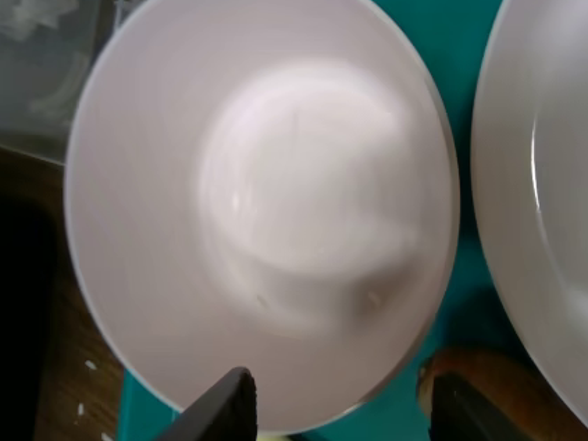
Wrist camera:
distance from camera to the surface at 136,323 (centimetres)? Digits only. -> 14.7
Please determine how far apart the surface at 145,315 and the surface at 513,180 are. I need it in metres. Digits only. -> 0.119
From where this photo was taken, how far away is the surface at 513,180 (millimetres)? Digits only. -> 115
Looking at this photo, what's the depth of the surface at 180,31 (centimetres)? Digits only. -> 13.9
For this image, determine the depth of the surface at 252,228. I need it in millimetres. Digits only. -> 168
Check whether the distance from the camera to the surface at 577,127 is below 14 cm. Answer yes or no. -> yes
